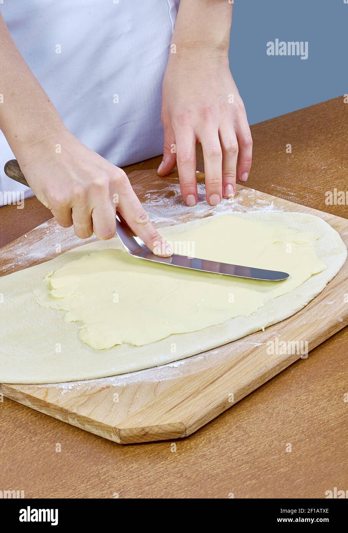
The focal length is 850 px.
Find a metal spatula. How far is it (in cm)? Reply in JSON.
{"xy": [173, 259], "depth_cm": 97.3}
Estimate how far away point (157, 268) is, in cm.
97.6
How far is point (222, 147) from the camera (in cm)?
111.7
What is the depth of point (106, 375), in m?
0.855
